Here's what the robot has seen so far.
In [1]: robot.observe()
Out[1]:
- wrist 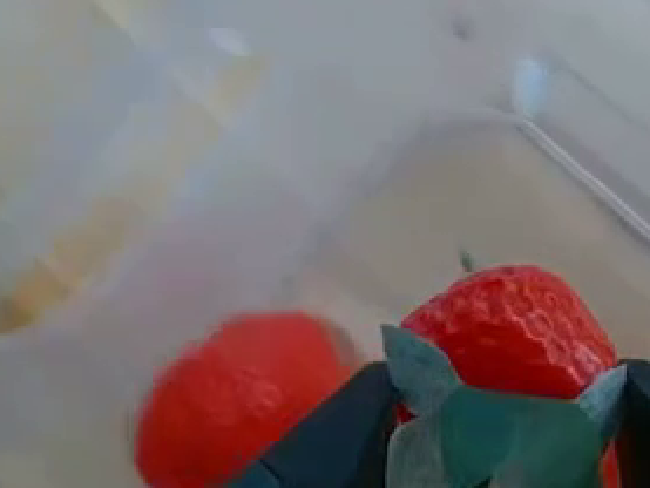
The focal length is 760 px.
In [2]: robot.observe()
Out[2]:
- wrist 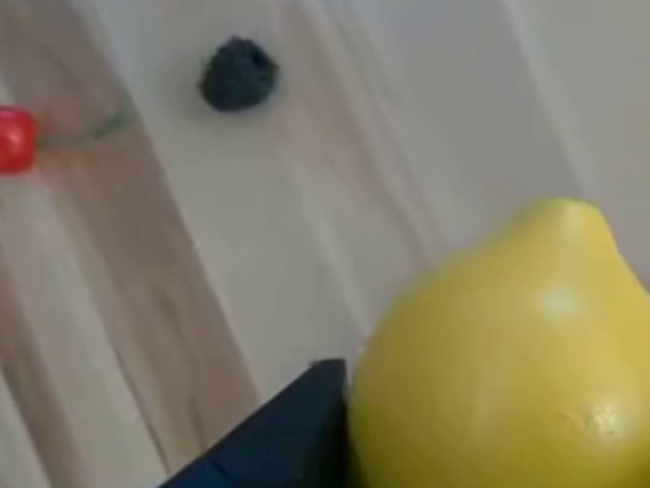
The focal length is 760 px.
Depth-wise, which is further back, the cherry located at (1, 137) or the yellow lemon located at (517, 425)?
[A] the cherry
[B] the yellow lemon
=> A
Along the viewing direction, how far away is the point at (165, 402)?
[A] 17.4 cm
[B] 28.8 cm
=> B
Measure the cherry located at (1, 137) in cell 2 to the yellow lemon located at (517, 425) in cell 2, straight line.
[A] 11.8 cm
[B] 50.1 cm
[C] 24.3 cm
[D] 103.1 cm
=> C
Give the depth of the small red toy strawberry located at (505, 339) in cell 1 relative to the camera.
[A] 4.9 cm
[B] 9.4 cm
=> B
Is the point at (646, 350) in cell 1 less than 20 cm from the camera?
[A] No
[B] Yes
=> B
